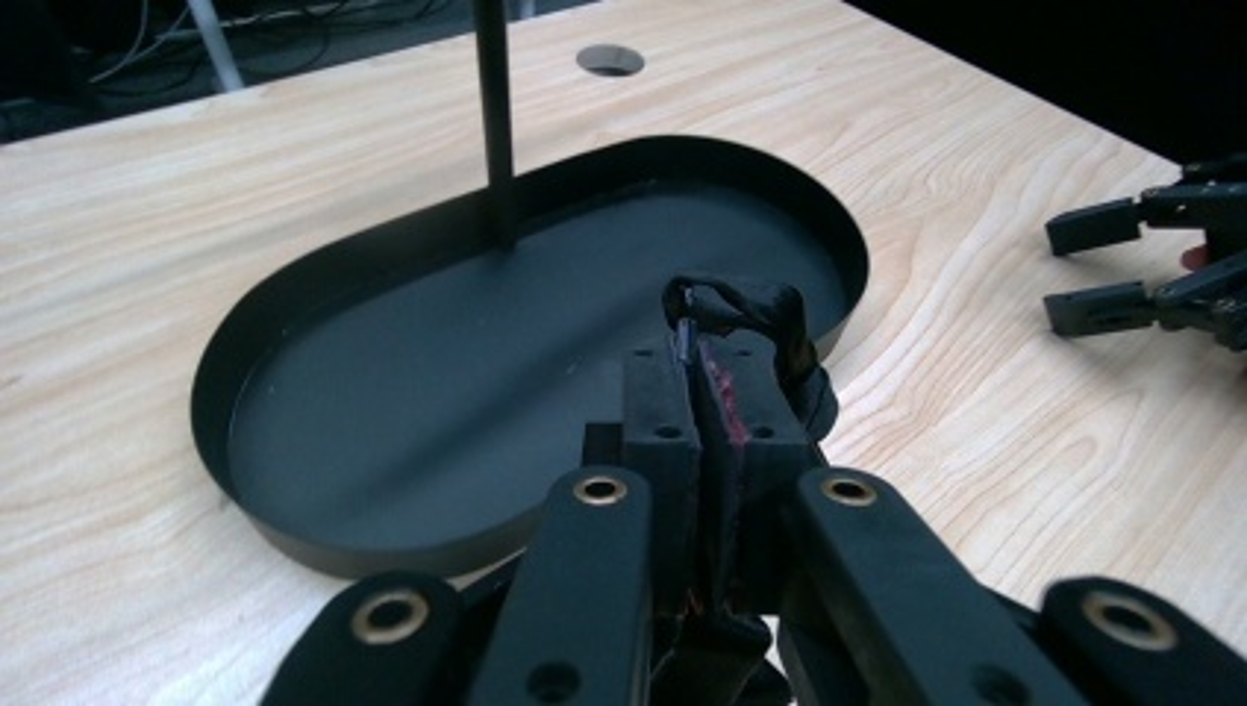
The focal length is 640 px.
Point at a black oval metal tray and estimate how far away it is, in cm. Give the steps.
Pixel: (413, 363)
Edges: (230, 493), (827, 194)
Span in the image = √((827 - 230)² + (493 - 194)²) = 668 px
Actual span ≈ 29.8 cm
Distance = focal length · actual span / span in the image = 640 · 29.8 / 668 = 28.6 cm
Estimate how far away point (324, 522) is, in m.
0.23
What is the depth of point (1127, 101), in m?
0.65
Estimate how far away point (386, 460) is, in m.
0.24
